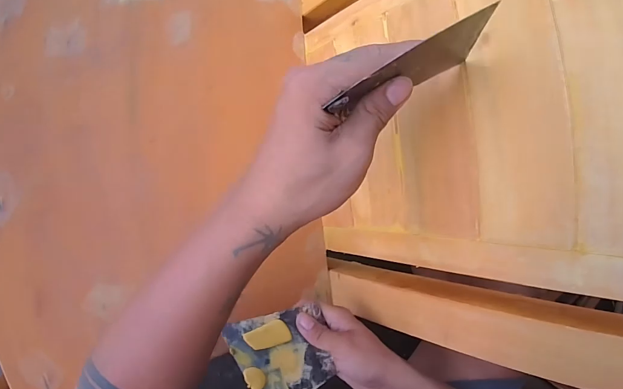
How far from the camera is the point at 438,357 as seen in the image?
38.2cm

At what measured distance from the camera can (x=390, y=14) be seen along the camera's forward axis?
0.983 feet

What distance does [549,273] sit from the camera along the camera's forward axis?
0.204 metres

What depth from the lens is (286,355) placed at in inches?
13.35

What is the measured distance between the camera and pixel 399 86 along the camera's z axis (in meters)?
0.197

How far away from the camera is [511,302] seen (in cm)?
24.9

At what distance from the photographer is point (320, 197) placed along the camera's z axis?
19.4 cm

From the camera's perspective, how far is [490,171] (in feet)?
0.777

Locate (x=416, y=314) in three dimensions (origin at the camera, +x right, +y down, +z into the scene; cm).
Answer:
(9.4, 10.8, 31.7)

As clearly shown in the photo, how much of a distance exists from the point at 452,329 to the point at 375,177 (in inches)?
6.07

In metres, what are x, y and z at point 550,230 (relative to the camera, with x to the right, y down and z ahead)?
(0.151, 0.019, 0.202)

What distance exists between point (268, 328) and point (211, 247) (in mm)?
166

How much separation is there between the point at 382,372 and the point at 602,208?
0.232m

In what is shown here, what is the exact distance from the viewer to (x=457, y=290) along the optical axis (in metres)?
0.298

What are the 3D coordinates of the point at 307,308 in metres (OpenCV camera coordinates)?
(-0.005, 0.110, 0.350)
